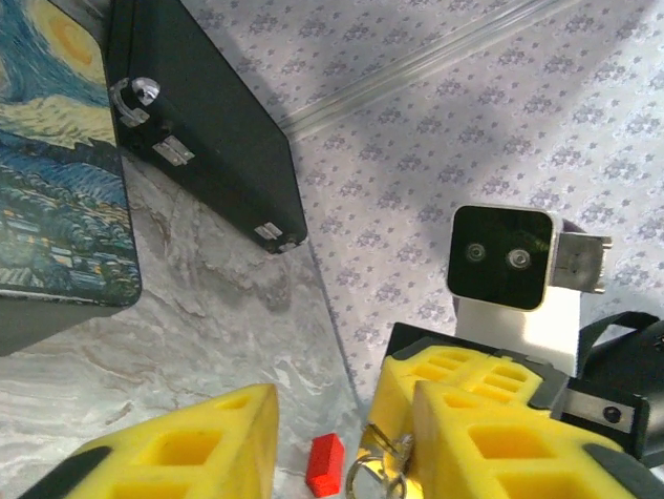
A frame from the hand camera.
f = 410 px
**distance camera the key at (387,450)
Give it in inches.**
4.1 inches

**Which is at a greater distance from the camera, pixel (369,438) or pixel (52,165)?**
pixel (52,165)

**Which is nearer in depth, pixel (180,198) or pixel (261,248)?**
pixel (180,198)

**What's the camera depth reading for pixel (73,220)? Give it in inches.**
7.3 inches

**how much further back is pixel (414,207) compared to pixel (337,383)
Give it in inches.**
6.9 inches

